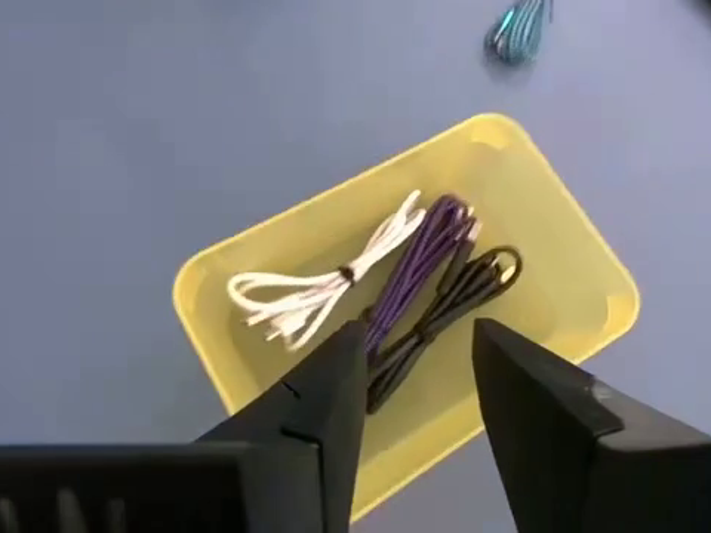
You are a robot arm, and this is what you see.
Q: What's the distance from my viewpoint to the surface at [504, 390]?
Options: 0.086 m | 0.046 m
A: 0.086 m
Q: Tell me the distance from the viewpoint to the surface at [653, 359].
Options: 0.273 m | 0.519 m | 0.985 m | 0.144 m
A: 0.273 m
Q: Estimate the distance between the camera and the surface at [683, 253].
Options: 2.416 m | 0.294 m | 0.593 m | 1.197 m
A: 0.294 m
